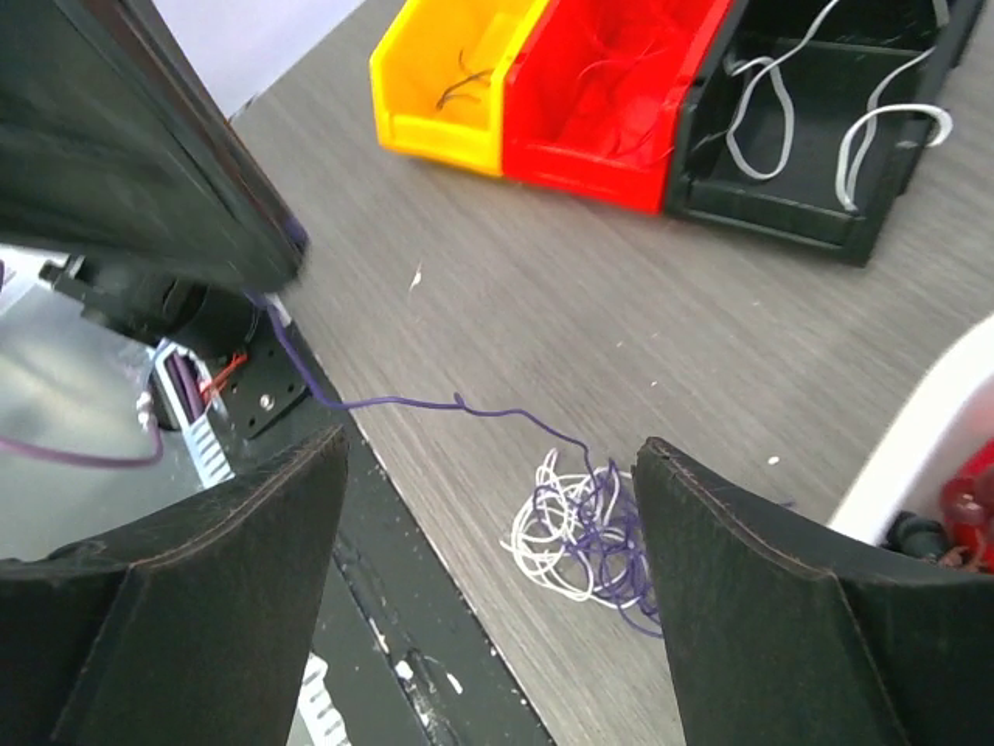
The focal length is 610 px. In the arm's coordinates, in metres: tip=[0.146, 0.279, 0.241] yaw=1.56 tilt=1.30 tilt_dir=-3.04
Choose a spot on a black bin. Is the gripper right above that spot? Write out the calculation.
Black bin: at (864, 39)
Spot straight below the gripper: (635, 552)
Gap right in the image ≈ 0.177 m
Gap up in the image ≈ 0.312 m
Image right, in the arm's axes = (cos(yaw), sin(yaw)) = (cos(1.56), sin(1.56)) = (0.011, 1.000)
Image up, in the arm's axes = (-sin(yaw), cos(yaw)) = (-1.000, 0.011)
Move = gap right × image right + gap up × image up = 0.177 × (0.011, 1.000) + 0.312 × (-1.000, 0.011) = (-0.310, 0.180) m
Target = tip + move = (0.146, 0.279) + (-0.310, 0.180) = (-0.164, 0.459) m
Distance to move = √((-0.310)² + 0.180²) = 0.358 m
Lined up (within 0.02 m)? 0.358 ≥ 0.02, so no
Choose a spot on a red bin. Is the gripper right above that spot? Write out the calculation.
Red bin: at (601, 73)
Spot straight below the gripper: (635, 552)
Gap right in the image ≈ 0.007 m (measured in the arm's xy plane; from this camera angle, the point appears left of the landing spot)
Gap up in the image ≈ 0.349 m
Image right, in the arm's axes = (cos(yaw), sin(yaw)) = (cos(1.56), sin(1.56)) = (0.011, 1.000)
Image up, in the arm's axes = (-sin(yaw), cos(yaw)) = (-1.000, 0.011)
Move = gap right × image right + gap up × image up = 0.007 × (0.011, 1.000) + 0.349 × (-1.000, 0.011) = (-0.349, 0.011) m
Target = tip + move = (0.146, 0.279) + (-0.349, 0.011) = (-0.203, 0.290) m
Distance to move = √((-0.349)² + 0.011²) = 0.349 m
Lined up (within 0.02 m)? 0.349 ≥ 0.02, so no
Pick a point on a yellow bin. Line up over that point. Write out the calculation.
Yellow bin: at (440, 62)
Spot straight below the gripper: (635, 552)
Gap right in the image ≈ -0.120 m
Gap up in the image ≈ 0.388 m
Image right, in the arm's axes = (cos(yaw), sin(yaw)) = (cos(1.56), sin(1.56)) = (0.011, 1.000)
Image up, in the arm's axes = (-sin(yaw), cos(yaw)) = (-1.000, 0.011)
Move = gap right × image right + gap up × image up = -0.120 × (0.011, 1.000) + 0.388 × (-1.000, 0.011) = (-0.389, -0.116) m
Target = tip + move = (0.146, 0.279) + (-0.389, -0.116) = (-0.243, 0.163) m
Distance to move = √((-0.389)² + (-0.116)²) = 0.406 m
Lined up before moving (within 0.02 m)? 0.406 ≥ 0.02, so no
